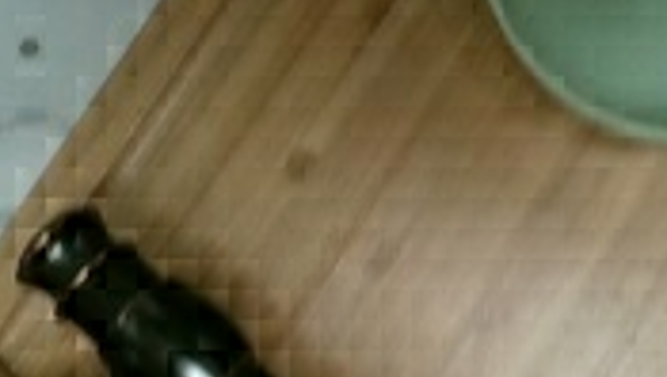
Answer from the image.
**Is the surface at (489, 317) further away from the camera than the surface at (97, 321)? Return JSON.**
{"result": true}

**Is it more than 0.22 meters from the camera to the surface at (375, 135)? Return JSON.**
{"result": true}

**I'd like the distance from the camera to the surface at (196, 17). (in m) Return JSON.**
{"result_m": 0.368}

